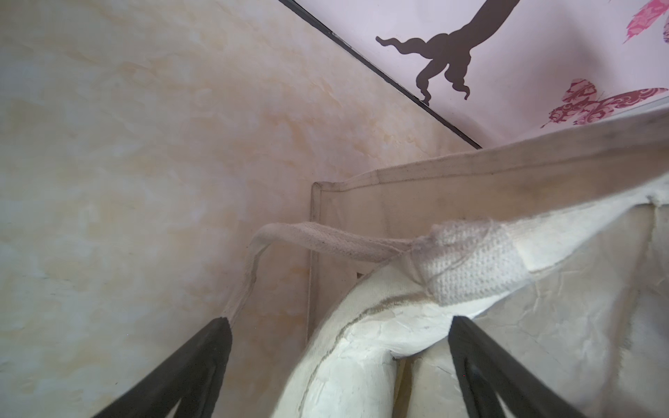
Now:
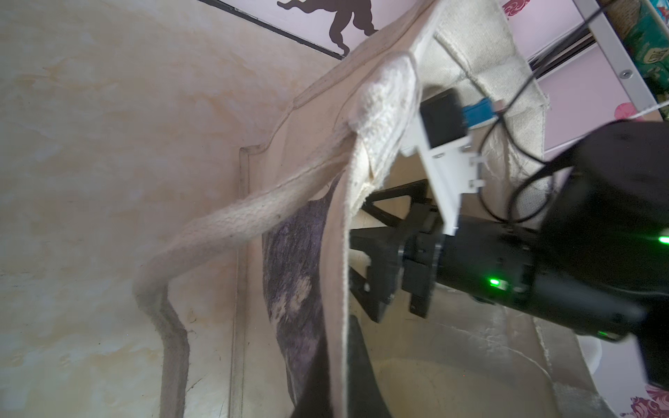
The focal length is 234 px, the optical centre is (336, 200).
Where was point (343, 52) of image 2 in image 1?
[423, 98]
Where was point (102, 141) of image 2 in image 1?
[180, 147]
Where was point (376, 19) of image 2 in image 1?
[469, 75]
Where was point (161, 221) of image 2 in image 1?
[214, 248]
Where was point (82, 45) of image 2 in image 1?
[188, 43]
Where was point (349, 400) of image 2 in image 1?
on the gripper
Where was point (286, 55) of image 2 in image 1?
[371, 91]
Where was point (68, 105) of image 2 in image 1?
[159, 102]
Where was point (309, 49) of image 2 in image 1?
[393, 89]
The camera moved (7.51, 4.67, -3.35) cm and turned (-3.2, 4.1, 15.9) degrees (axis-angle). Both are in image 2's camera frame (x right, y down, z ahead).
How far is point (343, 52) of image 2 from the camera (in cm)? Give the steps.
In image 1: (423, 98)
Lens distortion: small, but non-square pixels can throw off triangulation
Depth ≈ 57.2 cm
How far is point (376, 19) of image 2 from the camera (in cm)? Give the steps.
In image 1: (469, 75)
Lens distortion: small, but non-square pixels can throw off triangulation
Depth ≈ 52.3 cm
